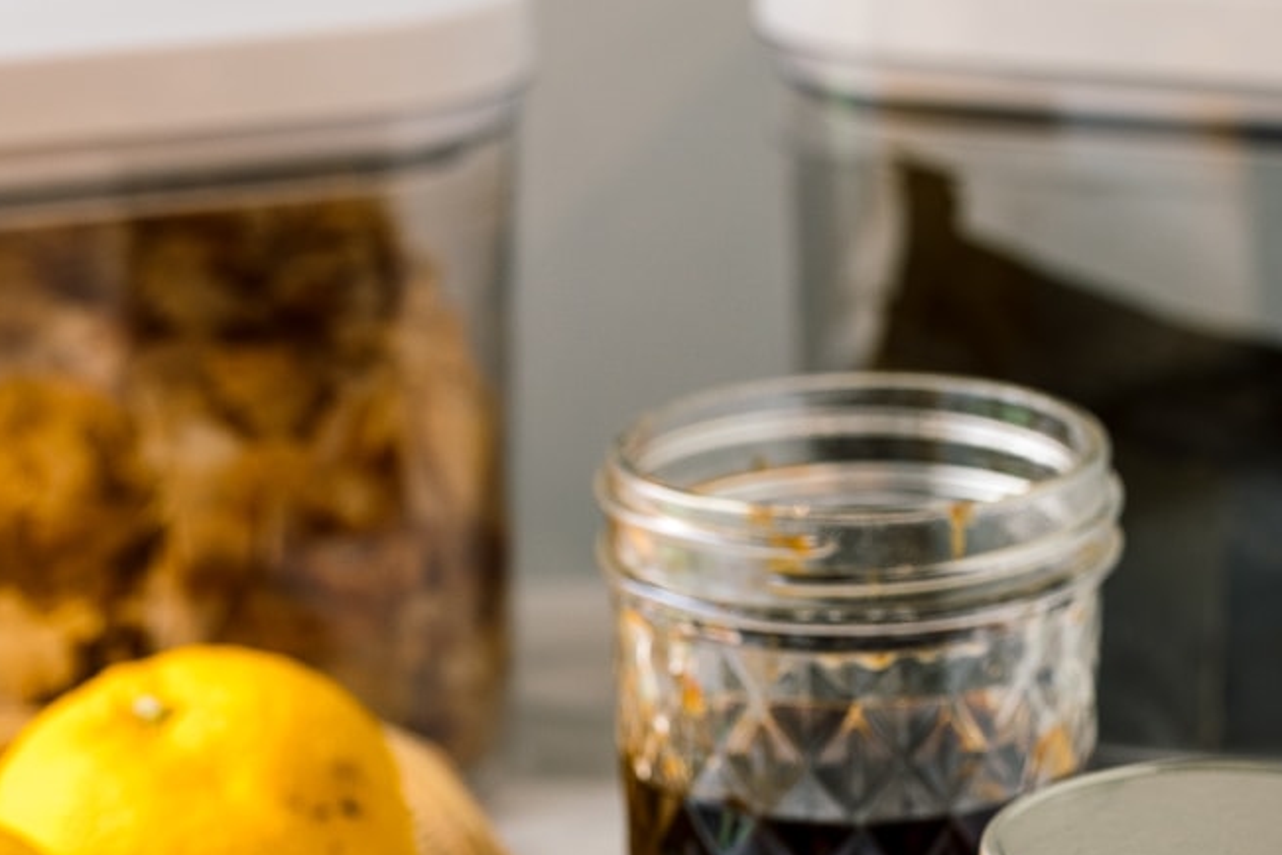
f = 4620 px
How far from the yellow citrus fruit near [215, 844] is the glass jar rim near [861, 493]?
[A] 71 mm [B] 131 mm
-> [B] 131 mm
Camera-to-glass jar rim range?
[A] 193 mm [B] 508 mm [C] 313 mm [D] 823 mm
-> [D] 823 mm
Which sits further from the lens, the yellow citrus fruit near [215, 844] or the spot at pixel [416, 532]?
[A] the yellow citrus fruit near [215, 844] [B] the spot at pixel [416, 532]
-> [B] the spot at pixel [416, 532]
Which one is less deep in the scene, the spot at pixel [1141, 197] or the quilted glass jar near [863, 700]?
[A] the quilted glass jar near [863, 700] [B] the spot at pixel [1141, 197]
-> [A] the quilted glass jar near [863, 700]
